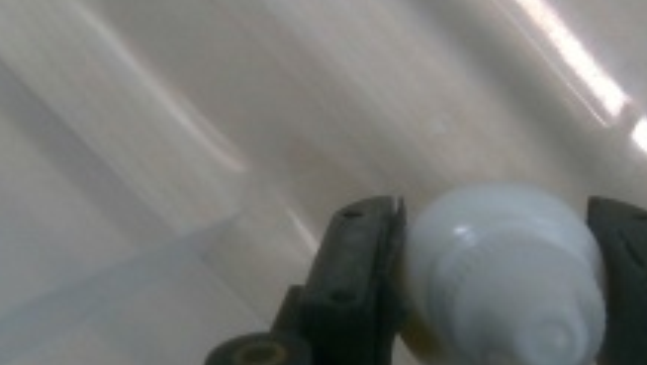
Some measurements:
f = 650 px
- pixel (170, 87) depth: 0.175 meters
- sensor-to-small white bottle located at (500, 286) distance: 0.071 meters
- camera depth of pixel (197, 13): 0.171 meters
